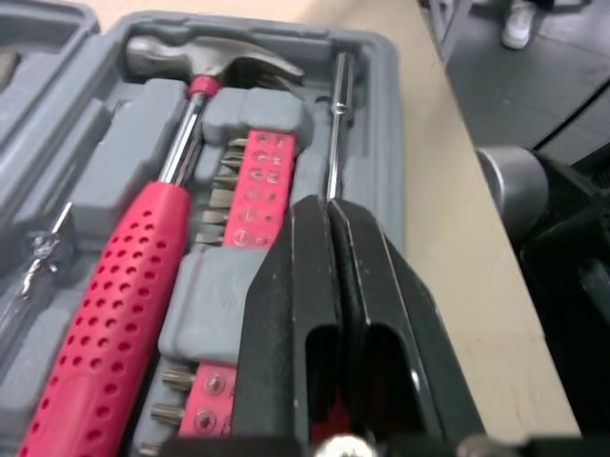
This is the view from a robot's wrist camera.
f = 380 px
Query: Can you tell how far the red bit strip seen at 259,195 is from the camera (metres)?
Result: Approx. 0.118 metres
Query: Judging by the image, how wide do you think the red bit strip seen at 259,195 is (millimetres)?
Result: Approx. 18 millimetres
